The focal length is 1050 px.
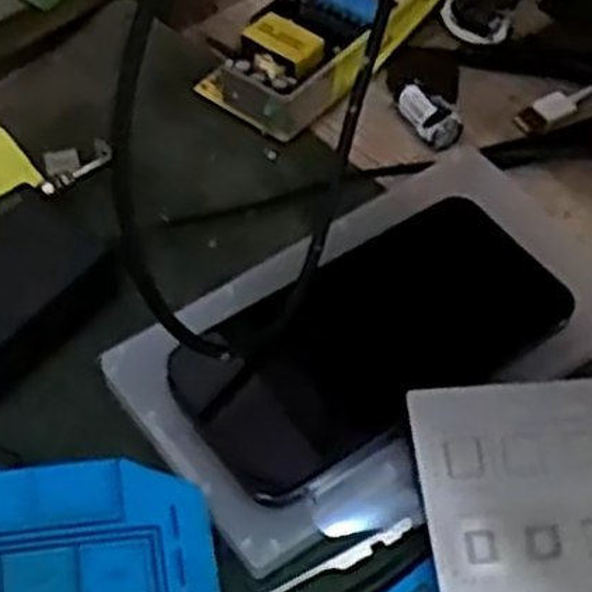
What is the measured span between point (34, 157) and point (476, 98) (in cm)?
20.6

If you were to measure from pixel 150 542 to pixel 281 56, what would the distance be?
24.2 centimetres

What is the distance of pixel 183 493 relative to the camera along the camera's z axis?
35.9cm

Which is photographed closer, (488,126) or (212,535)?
(212,535)

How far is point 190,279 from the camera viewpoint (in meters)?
0.43

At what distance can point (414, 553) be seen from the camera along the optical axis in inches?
14.26

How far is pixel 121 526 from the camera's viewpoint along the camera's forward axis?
1.136ft

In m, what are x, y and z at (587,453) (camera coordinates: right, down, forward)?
(0.101, 0.056, 0.377)

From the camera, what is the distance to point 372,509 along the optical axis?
36.7 cm

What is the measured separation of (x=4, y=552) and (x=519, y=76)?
32.7cm

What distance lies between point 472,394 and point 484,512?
43mm

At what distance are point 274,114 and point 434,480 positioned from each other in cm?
19.0

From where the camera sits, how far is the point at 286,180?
1.570 ft

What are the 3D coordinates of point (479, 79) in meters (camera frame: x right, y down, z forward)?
(0.085, -0.101, 0.514)

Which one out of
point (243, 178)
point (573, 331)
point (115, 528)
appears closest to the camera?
point (115, 528)

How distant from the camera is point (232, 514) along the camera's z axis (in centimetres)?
35.7

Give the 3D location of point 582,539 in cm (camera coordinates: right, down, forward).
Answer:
(9.7, 8.3, 36.3)

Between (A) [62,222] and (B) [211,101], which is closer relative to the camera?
(A) [62,222]

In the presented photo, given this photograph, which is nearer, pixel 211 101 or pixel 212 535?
pixel 212 535

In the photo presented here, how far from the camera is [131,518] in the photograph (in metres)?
0.35

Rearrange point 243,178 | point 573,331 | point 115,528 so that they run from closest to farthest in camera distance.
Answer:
point 115,528 → point 573,331 → point 243,178

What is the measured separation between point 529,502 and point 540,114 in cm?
20.8

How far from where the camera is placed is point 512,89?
1.676 feet
